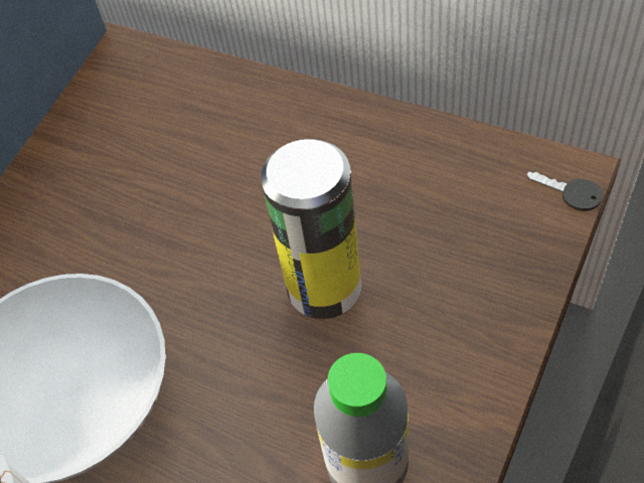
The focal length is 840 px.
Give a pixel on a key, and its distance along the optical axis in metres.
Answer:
(573, 191), 0.625 metres

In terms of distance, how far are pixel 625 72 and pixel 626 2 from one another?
4.04 inches

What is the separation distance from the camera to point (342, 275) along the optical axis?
544 millimetres

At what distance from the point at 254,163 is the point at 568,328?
35.81 inches

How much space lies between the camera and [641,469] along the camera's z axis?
0.279m

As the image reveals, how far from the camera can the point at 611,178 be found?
2.078 ft

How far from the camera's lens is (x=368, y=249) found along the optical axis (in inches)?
24.25

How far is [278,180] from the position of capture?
0.486 m

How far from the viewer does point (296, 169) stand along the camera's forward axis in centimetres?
49.0

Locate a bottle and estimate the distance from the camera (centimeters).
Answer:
(362, 423), 43.6 centimeters

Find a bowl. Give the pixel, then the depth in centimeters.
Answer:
(56,374), 57.3 centimeters

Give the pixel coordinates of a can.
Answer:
(314, 226)

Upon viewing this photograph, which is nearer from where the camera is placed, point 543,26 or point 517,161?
point 517,161

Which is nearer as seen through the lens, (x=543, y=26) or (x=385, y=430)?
(x=385, y=430)

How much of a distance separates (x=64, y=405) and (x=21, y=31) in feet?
1.026

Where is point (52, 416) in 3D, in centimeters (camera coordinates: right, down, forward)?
(-18.1, 11.7, 55.5)

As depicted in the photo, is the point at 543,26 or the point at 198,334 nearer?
the point at 198,334

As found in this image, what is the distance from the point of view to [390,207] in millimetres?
636

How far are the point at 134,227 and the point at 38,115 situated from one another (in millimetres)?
160

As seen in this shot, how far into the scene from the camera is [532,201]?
2.058 ft

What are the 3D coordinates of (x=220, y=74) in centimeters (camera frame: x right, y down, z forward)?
(-9.0, -14.8, 73.9)
